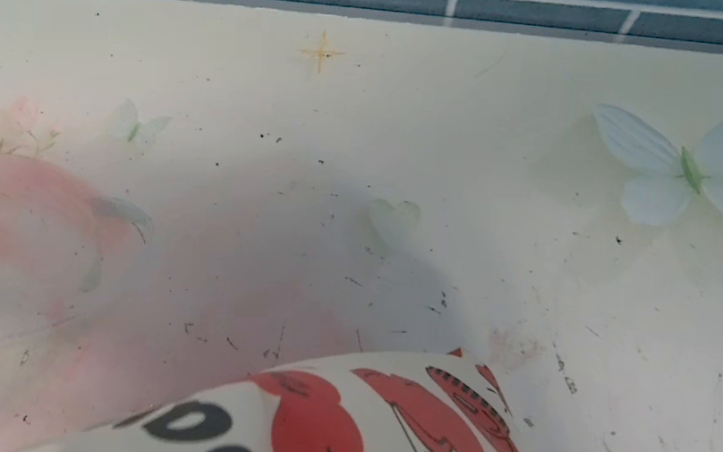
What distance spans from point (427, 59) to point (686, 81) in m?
0.168

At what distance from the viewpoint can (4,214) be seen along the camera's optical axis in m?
0.381

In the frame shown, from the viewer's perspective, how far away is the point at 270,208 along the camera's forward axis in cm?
39.7

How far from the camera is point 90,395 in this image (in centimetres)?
34.4

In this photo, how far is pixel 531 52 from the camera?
451 mm

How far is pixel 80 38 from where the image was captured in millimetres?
439

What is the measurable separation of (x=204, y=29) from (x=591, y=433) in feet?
1.169

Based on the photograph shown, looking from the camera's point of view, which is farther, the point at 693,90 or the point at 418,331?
the point at 693,90

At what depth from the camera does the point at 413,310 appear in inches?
14.97

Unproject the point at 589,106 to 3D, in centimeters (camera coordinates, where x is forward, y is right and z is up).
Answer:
(43.9, 14.6, 7.4)

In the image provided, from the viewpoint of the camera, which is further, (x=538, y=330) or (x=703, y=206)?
(x=703, y=206)

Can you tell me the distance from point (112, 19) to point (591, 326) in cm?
39.0

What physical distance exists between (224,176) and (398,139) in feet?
0.397

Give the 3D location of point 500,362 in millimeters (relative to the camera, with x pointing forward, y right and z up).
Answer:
(373, 76, -74)

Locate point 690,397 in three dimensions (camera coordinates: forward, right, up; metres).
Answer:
(0.374, 0.175, -0.088)

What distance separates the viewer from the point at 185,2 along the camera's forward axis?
45.5cm

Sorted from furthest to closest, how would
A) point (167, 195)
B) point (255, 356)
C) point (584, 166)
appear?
point (584, 166)
point (167, 195)
point (255, 356)

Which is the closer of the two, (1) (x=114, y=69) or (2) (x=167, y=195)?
(2) (x=167, y=195)

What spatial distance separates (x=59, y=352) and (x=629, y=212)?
36.4 centimetres

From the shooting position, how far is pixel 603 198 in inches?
16.36

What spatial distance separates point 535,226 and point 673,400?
0.114 m

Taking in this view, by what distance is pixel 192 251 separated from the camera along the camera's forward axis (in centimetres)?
38.2

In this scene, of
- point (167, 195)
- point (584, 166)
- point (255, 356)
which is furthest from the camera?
point (584, 166)
